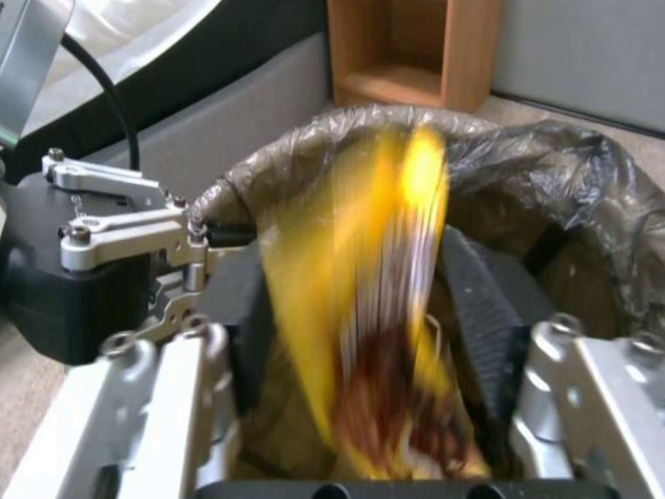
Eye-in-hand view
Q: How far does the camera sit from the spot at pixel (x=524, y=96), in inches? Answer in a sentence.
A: Relative to the camera, the spot at pixel (x=524, y=96) sits at a depth of 42.5 in.
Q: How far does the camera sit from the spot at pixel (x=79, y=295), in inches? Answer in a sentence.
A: Relative to the camera, the spot at pixel (x=79, y=295) sits at a depth of 5.2 in.
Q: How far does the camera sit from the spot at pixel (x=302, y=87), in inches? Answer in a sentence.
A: Relative to the camera, the spot at pixel (x=302, y=87) sits at a depth of 40.8 in.
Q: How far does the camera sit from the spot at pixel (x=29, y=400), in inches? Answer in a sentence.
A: Relative to the camera, the spot at pixel (x=29, y=400) sits at a depth of 23.3 in.
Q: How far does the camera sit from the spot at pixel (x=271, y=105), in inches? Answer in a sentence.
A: Relative to the camera, the spot at pixel (x=271, y=105) sits at a depth of 37.5 in.
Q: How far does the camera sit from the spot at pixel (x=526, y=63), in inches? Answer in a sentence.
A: Relative to the camera, the spot at pixel (x=526, y=63) sits at a depth of 40.8 in.
